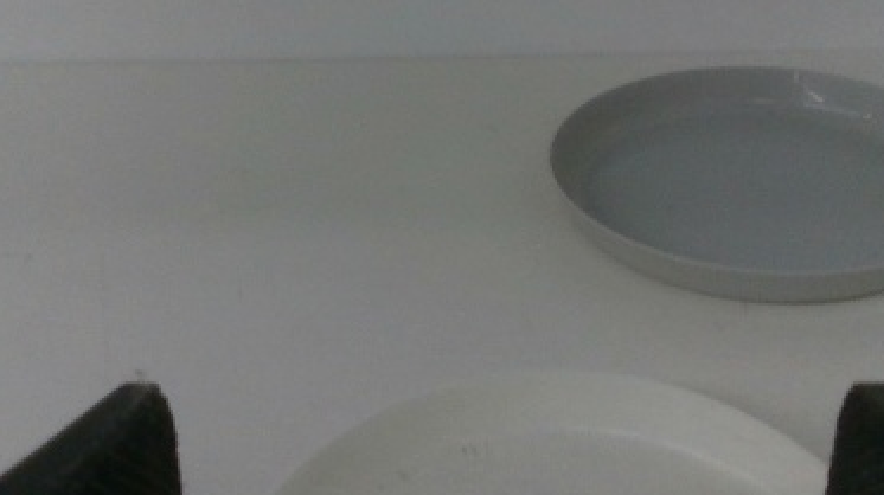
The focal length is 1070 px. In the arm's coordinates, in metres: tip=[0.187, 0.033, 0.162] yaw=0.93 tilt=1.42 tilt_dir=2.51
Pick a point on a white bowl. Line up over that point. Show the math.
White bowl: at (515, 493)
Going straight down, the gripper lands: below the image
Offset right in the image ≈ 0.010 m
Offset up in the image ≈ 0.161 m
Image right, in the arm's axes = (cos(yaw), sin(yaw)) = (cos(0.93), sin(0.93)) = (0.598, 0.802)
Image up, in the arm's axes = (-sin(yaw), cos(yaw)) = (-0.802, 0.598)
Move = offset right × image right + offset up × image up = 0.010 × (0.598, 0.802) + 0.161 × (-0.802, 0.598) = (-0.123, 0.104) m
New position = tip + move = (0.187, 0.033) + (-0.123, 0.104) = (0.064, 0.137) m
Distance to move = √((-0.123)² + 0.104²) = 0.161 m
Lined up already (within 0.02 m)? 0.161 ≥ 0.02, so no
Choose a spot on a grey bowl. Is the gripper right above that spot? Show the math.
Grey bowl: at (766, 181)
Going straight down, the gripper lands: below the image
Offset right in the image ≈ 0.134 m
Offset up in the image ≈ 0.346 m
Image right, in the arm's axes = (cos(yaw), sin(yaw)) = (cos(0.93), sin(0.93)) = (0.598, 0.802)
Image up, in the arm's axes = (-sin(yaw), cos(yaw)) = (-0.802, 0.598)
Move = offset right × image right + offset up × image up = 0.134 × (0.598, 0.802) + 0.346 × (-0.802, 0.598) = (-0.197, 0.314) m
New position = tip + move = (0.187, 0.033) + (-0.197, 0.314) = (-0.010, 0.347) m
Distance to move = √((-0.197)² + 0.314²) = 0.371 m
Lined up (within 0.02 m)? 0.371 ≥ 0.02, so no
